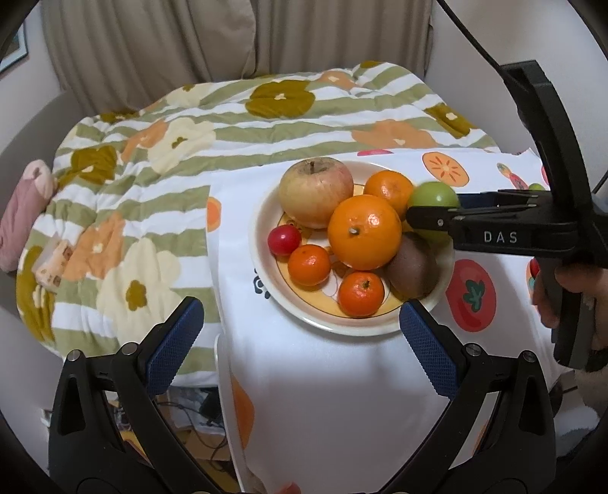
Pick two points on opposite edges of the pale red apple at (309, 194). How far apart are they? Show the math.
Actual span ≈ 6.9 cm
Endpoints: (291, 217), (338, 160)
Span in the image = √((338 - 291)² + (217 - 160)²) = 74 px
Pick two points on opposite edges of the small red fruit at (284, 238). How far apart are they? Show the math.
Actual span ≈ 3.1 cm
Endpoints: (270, 252), (296, 228)
Span in the image = √((296 - 270)² + (252 - 228)²) = 35 px
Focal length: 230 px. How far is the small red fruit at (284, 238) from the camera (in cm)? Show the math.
Distance from the camera = focal length × actual span / span in the image = 230 × 3.1 / 35 = 20.4 cm
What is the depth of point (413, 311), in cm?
9.5
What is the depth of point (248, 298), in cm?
20.6
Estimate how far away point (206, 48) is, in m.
0.775
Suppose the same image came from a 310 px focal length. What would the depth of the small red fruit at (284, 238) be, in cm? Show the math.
Distance from the camera = focal length × actual span / span in the image = 310 × 3.1 / 35 = 27.5 cm
